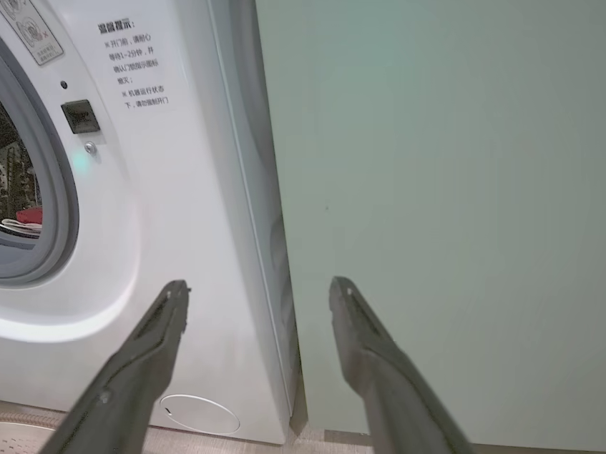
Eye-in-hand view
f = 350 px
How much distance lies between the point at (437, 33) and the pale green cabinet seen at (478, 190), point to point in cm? approx 9.5 cm
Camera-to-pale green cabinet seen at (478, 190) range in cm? Around 22.3 cm.
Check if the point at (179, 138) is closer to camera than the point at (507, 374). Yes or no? yes
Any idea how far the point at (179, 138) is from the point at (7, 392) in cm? They're about 60.8 cm apart.
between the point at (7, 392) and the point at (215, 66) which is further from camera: The point at (7, 392) is the more distant one.
